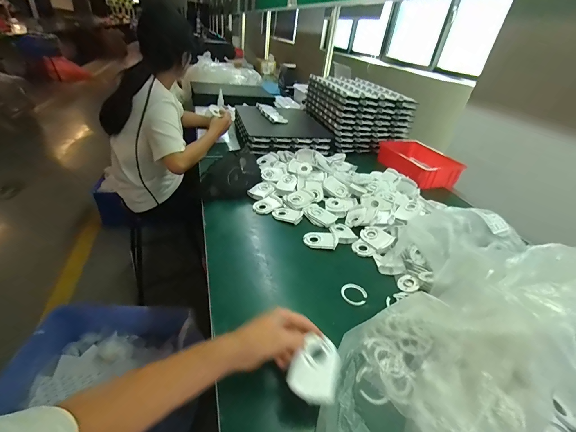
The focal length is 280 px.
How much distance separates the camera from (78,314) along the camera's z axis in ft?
3.660

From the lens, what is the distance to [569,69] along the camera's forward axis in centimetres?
94.5

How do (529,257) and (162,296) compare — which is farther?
(162,296)

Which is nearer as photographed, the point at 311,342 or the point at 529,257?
the point at 311,342

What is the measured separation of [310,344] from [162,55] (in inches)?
44.93

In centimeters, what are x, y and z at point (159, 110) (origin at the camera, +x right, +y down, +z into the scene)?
(-46.6, -38.1, 101.2)

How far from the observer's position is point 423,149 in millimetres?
1292

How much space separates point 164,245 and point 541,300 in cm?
190.3

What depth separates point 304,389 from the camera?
14.11 inches

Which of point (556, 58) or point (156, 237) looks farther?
point (156, 237)

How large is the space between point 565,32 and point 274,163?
1.064 metres

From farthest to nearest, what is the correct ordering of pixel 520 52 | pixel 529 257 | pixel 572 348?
1. pixel 520 52
2. pixel 529 257
3. pixel 572 348

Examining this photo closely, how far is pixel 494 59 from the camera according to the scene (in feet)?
4.085

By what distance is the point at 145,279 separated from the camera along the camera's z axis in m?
1.887

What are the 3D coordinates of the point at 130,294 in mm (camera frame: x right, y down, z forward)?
(-1056, 529, 1876)

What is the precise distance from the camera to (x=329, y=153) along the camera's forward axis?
4.130 feet

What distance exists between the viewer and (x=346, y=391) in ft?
1.283

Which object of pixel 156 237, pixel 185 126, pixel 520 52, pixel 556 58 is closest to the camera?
pixel 556 58

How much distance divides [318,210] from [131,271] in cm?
160.8

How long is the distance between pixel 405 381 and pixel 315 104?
1335 mm

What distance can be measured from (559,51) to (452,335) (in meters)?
1.144

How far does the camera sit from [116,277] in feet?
6.096

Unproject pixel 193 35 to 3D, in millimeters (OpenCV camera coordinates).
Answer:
(-370, -709, 1097)
